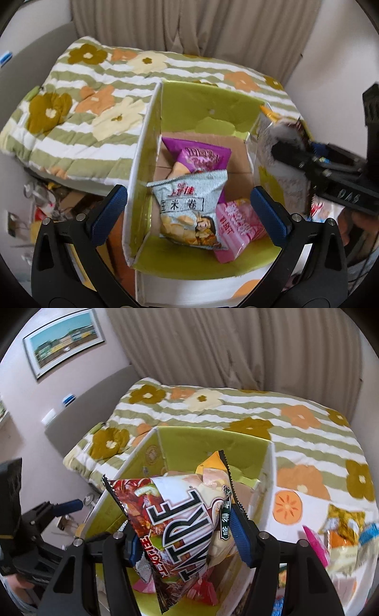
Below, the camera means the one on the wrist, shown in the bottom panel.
Input: What is the distance between the camera and the large chip bag at x=180, y=514 (cm)?
Output: ~8.7 cm
Input: How much distance separates the camera from the spot at x=254, y=434 (cm)?
Output: ~64.1 cm
Input: What depth would a depth sensor at the camera report for the spot at x=189, y=353 (cm)?
Output: ~97.3 cm
Input: How much is the distance from the large chip bag at x=180, y=514 to the spot at x=242, y=394 (cm)?
Output: ~105.8 cm
